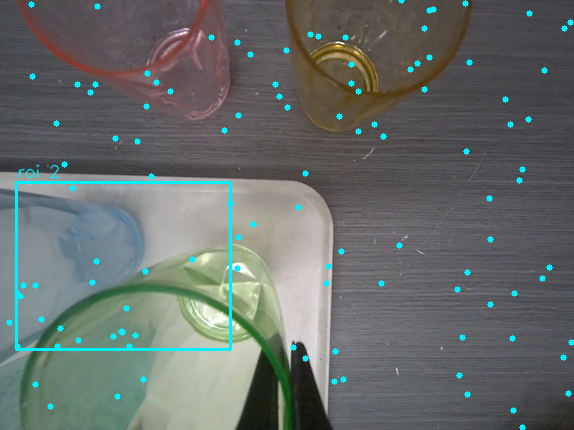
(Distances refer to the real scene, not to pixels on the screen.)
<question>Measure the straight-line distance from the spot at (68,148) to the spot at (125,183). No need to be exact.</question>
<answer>56 mm</answer>
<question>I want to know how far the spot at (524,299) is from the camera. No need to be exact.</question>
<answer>198 mm</answer>
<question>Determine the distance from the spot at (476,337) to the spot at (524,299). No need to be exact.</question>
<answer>51 mm</answer>
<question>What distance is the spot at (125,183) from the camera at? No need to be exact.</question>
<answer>195 mm</answer>
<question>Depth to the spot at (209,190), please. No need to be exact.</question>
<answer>197 mm</answer>
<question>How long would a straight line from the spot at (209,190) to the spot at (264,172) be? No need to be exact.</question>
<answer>46 mm</answer>
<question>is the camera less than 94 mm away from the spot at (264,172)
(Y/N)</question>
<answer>N</answer>
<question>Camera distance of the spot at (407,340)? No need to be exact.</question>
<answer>202 mm</answer>
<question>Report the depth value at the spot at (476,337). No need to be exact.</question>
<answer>200 mm</answer>
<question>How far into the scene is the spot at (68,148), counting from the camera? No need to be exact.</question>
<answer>202 mm</answer>
